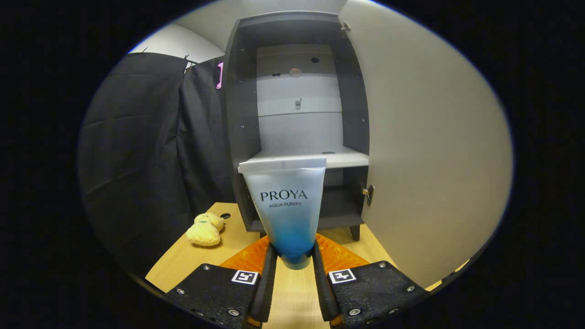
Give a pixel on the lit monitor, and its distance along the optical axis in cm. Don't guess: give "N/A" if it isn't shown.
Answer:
N/A
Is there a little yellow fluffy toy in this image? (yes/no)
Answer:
yes
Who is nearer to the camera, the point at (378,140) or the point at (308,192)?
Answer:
the point at (308,192)
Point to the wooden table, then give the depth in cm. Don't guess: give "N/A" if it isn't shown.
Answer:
(192,262), 31.2 cm
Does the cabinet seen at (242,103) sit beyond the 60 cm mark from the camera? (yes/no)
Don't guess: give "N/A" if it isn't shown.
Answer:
no
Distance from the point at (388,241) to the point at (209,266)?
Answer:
approximately 33.8 cm
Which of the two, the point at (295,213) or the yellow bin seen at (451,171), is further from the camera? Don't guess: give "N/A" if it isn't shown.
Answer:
N/A
